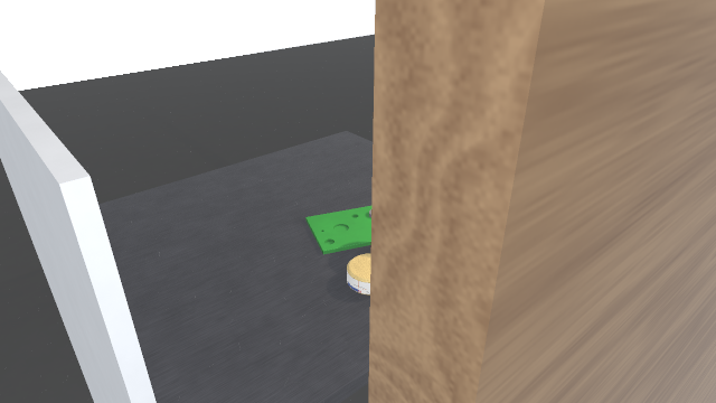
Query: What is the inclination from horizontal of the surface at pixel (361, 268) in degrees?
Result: 0
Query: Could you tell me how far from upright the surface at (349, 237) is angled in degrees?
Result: 89
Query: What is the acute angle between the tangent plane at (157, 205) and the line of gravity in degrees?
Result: 90
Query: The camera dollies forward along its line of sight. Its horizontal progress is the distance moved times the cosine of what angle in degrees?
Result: 29
